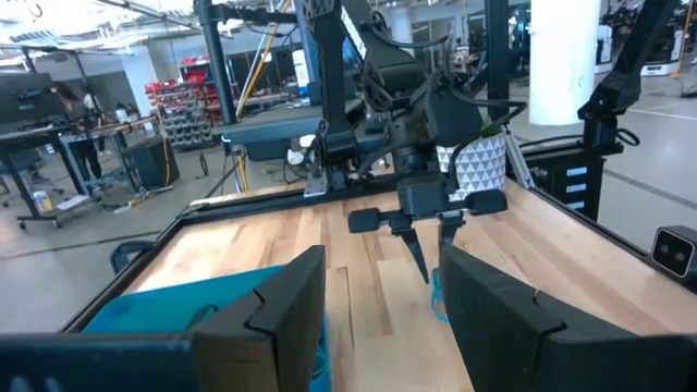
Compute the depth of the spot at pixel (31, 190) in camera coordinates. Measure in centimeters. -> 348.2 cm.
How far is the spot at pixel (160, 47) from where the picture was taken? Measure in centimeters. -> 413.6 cm.
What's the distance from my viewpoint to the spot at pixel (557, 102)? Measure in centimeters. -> 354.6 cm.
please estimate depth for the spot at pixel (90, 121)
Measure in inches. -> 146.0 in.
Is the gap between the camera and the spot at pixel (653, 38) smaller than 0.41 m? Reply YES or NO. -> NO.
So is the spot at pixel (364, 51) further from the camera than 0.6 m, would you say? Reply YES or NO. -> NO.
